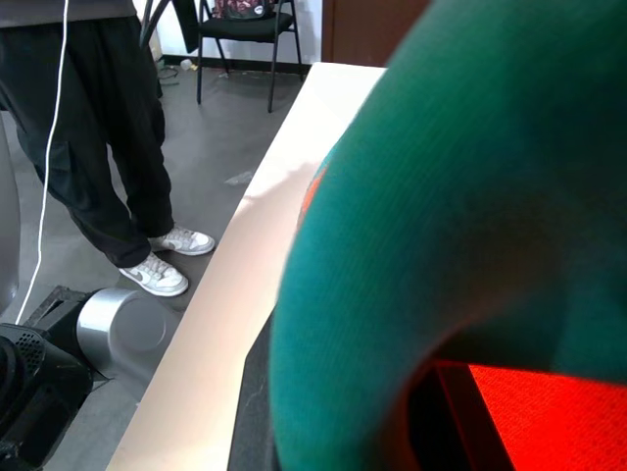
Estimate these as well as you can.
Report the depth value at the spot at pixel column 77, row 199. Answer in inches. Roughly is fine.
35 inches

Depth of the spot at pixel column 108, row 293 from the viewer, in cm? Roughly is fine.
36 centimeters

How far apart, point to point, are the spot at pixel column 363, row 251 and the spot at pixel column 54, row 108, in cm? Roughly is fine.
90 centimeters

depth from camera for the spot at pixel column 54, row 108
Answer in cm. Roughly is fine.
75 centimeters

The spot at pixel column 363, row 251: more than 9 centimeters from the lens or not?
No

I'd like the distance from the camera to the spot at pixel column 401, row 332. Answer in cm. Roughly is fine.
5 centimeters

